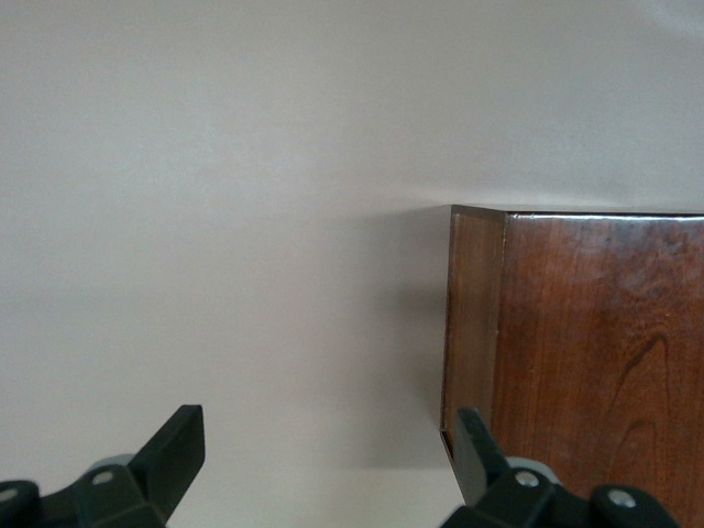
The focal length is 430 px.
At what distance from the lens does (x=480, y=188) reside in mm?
594

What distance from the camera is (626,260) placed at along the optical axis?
39.4 cm

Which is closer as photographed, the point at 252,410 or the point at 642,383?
the point at 642,383

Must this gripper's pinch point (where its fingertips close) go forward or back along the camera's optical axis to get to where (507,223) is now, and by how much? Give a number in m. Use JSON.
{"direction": "forward", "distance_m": 0.223}

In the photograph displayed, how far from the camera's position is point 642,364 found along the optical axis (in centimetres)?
41.2

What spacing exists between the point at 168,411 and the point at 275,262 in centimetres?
28.6

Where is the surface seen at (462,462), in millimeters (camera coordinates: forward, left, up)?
(139, -35, -63)

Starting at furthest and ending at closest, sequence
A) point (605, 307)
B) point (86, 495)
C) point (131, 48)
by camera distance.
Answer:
point (131, 48) → point (605, 307) → point (86, 495)

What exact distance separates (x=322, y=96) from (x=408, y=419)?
1.591ft

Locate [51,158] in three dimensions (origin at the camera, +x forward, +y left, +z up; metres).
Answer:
(0.582, 0.419, 0.151)

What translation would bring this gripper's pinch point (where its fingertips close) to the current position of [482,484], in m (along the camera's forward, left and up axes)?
(-0.047, -0.045, 0.002)

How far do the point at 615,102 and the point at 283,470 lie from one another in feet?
2.36

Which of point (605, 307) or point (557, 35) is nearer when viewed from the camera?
point (605, 307)

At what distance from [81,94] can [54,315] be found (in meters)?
0.32

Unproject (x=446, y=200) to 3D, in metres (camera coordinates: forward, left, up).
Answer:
(0.596, -0.127, 0.095)

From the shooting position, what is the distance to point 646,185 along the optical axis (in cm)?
59.4

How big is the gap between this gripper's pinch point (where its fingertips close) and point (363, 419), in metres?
0.51

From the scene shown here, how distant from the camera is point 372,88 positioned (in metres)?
0.57

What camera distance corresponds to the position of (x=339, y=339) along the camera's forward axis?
2.059 feet

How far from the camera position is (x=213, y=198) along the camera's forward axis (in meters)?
0.59

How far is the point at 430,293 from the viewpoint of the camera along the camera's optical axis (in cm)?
61.7

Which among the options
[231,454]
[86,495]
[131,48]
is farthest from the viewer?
[231,454]

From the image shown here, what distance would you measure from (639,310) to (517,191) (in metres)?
0.25

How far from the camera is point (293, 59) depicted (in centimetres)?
56.4

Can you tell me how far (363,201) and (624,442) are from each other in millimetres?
411

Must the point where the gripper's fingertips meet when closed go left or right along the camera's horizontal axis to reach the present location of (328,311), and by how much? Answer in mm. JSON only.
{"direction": "left", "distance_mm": 29}
